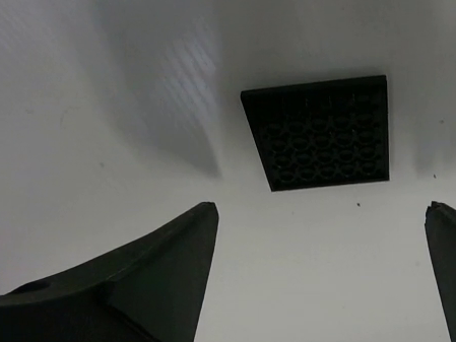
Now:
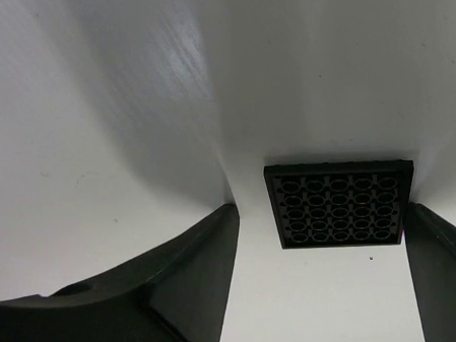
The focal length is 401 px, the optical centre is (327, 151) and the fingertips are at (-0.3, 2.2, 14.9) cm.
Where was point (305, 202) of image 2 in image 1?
[286, 132]
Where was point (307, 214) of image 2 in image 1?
[291, 148]
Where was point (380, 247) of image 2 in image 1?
[369, 184]
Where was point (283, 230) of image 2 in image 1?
[270, 169]
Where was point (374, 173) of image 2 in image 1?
[350, 92]
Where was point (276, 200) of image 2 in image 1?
[258, 131]
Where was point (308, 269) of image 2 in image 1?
[298, 217]
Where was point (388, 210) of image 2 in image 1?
[370, 137]
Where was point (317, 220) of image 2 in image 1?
[301, 154]
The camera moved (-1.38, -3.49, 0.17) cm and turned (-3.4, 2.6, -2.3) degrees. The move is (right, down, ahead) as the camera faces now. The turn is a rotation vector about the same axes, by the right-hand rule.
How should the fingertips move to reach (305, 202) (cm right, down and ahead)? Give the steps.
In image 1: (286, 132)
Lens distortion: small
With the camera's turn undone = (286, 132) rotated by (3.4, -2.6, 2.3) degrees = (269, 106)
Parallax in y = 106 − 202 = -96 px
Pixels from centre = 106 − 151 = -45 px
Depth = (focal length × move down − pixels from centre × move ahead) / parallax = (401 × (-3.49) − (-45) × 0.17) / (-96) = (-1399.49 − (-7.65)) / (-96) = -1391.84 / (-96) = 14.5 cm
Right of the camera = (x − centre x) × depth / focal length = (305 − 327) × 14.5 / 401 = -0.8 cm
Down from the camera = (y − centre y) × depth / focal length = (202 − 151) × 14.5 / 401 = 1.8 cm
From the fingertips = (right, down, depth) − fingertips = (-0.8, 1.8, 14.5) − (-0.3, 2.2, 14.9) = (-0.5, -0.4, -0.4) cm
Between the fingers? yes
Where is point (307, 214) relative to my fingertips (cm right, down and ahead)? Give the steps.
In image 1: (291, 148)
Lens distortion: small
With the camera's turn undone = (291, 148) rotated by (3.4, -2.6, 2.3) degrees = (273, 122)
Parallax in y = 122 − 214 = -92 px
Pixels from centre = 122 − 151 = -29 px
Depth = (focal length × move down − pixels from centre × move ahead) / parallax = (401 × (-3.49) − (-29) × 0.17) / (-92) = (-1399.49 − (-4.93)) / (-92) = -1394.56 / (-92) = 15.2 cm
Right of the camera = (x − centre x) × depth / focal length = (307 − 327) × 15.2 / 401 = -0.8 cm
Down from the camera = (y − centre y) × depth / focal length = (214 − 151) × 15.2 / 401 = 2.4 cm
From the fingertips = (right, down, depth) − fingertips = (-0.8, 2.4, 15.2) − (-0.3, 2.2, 14.9) = (-0.5, 0.2, 0.3) cm
Between the fingers? yes
